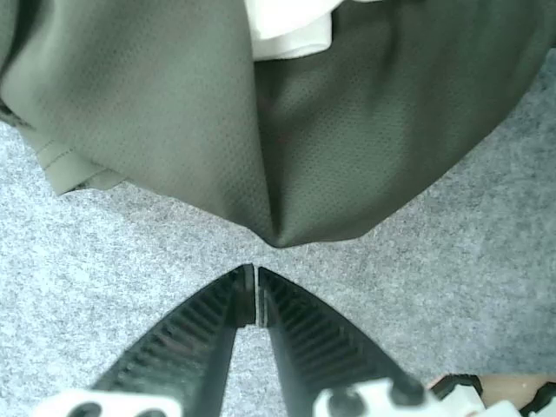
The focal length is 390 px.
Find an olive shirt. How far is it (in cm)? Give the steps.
Pixel: (348, 130)
Edge pixels: (26, 123), (499, 123)
Size in pixels = 499 - 26 = 473 px
True size ≈ 13.7 cm
Depth = focal length * true size / size in pixels = 390 * 13.7 / 473 = 11.3 cm
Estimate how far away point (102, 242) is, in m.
0.208
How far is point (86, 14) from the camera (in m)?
0.087
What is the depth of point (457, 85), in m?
0.116
